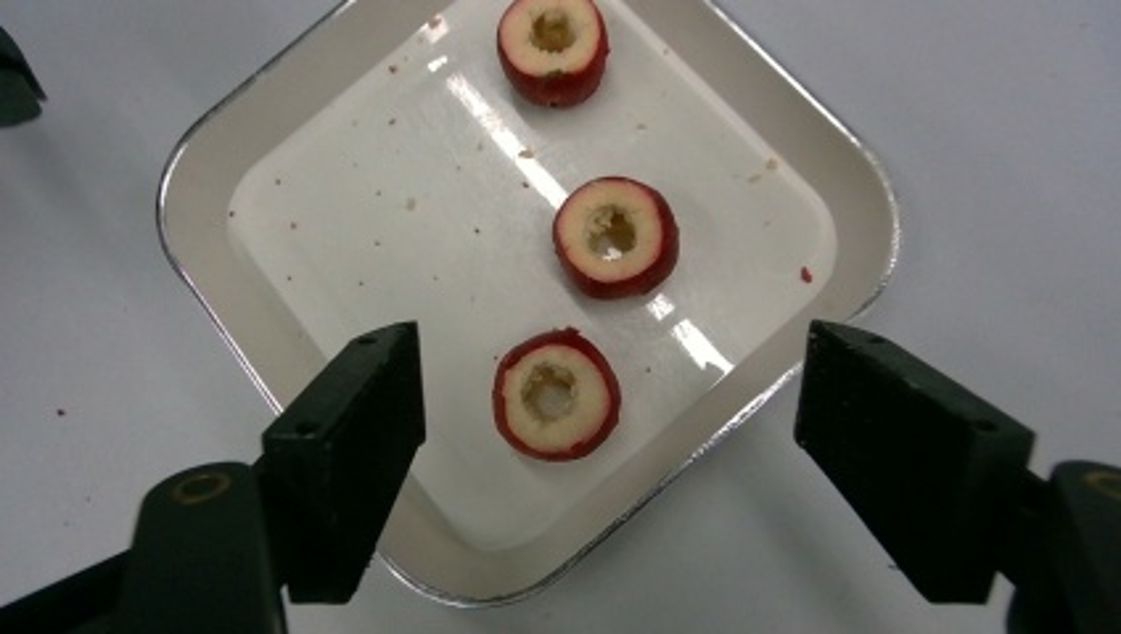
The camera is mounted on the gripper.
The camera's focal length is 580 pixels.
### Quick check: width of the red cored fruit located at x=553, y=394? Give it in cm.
2.9 centimetres

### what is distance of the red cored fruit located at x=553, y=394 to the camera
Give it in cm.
13.5 centimetres

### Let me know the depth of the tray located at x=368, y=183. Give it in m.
0.164 metres

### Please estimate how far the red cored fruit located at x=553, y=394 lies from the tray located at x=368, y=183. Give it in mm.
83 millimetres

